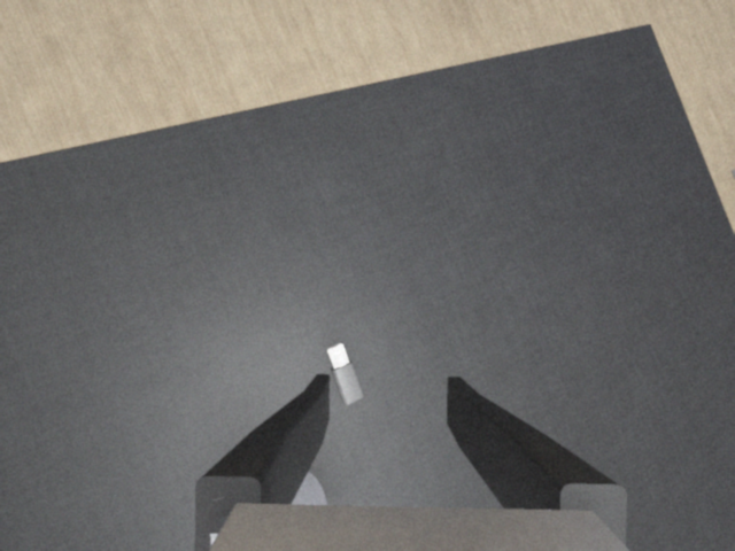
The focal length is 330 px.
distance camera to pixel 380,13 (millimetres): 1144
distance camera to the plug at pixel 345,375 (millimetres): 242
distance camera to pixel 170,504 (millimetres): 214
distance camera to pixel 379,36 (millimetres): 1132
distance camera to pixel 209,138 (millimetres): 245
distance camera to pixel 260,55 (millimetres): 1004
